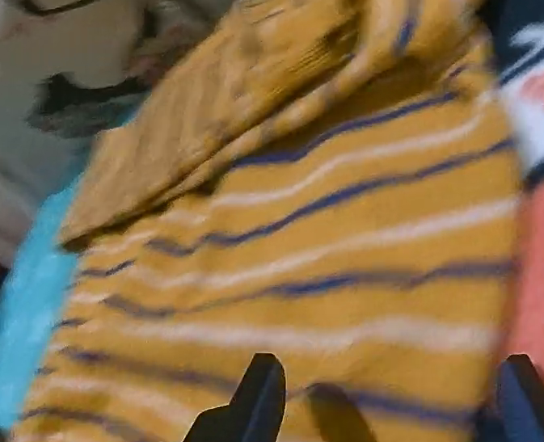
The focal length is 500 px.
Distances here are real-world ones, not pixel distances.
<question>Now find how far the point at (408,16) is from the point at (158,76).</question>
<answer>Roughly 17 inches.</answer>
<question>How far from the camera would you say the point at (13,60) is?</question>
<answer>Roughly 19 inches.</answer>
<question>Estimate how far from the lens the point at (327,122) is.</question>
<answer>Roughly 9 inches.</answer>
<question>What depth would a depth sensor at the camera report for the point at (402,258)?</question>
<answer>Roughly 6 inches.</answer>
